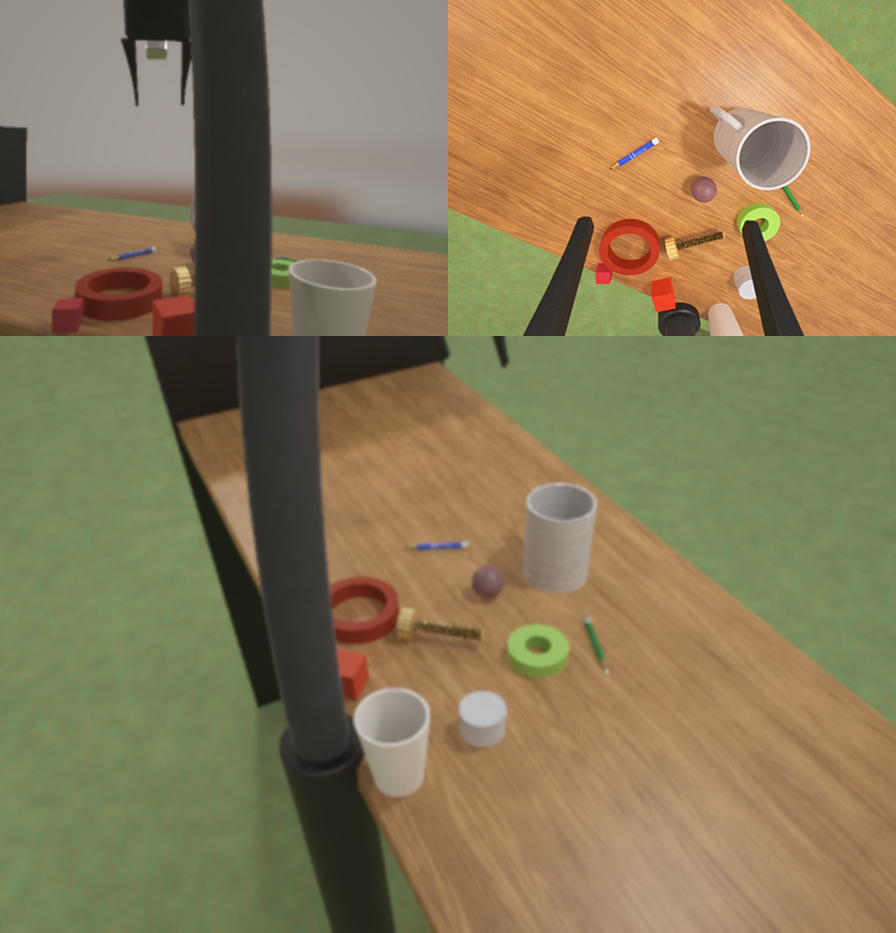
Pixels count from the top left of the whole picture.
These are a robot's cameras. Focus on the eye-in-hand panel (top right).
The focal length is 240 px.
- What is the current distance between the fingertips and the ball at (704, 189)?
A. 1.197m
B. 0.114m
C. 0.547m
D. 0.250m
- D.
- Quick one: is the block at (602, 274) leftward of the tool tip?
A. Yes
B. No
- A.
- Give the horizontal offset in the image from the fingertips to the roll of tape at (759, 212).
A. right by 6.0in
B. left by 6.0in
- A.
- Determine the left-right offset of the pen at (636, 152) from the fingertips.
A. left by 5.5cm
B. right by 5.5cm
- A.
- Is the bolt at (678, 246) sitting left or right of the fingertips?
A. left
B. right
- B.
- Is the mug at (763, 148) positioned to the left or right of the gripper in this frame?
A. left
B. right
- B.
